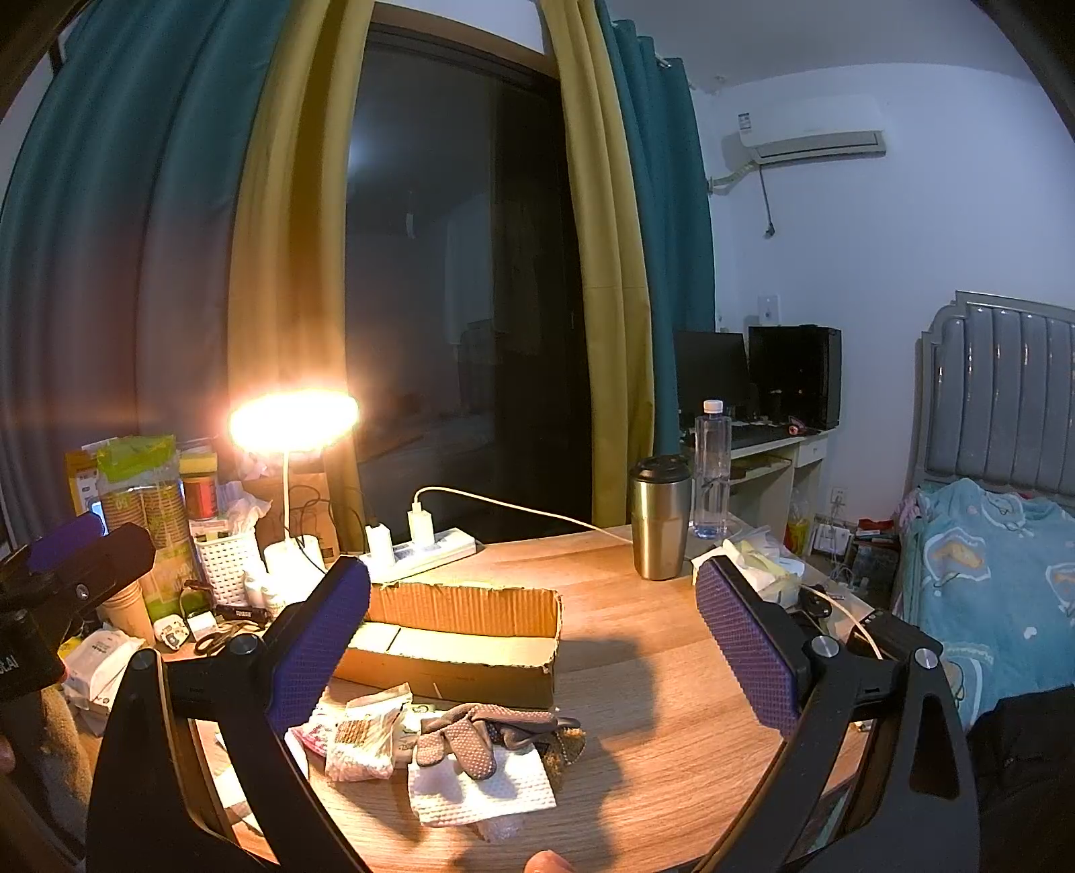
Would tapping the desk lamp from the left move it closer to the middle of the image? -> yes
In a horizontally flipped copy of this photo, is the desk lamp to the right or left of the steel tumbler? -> right
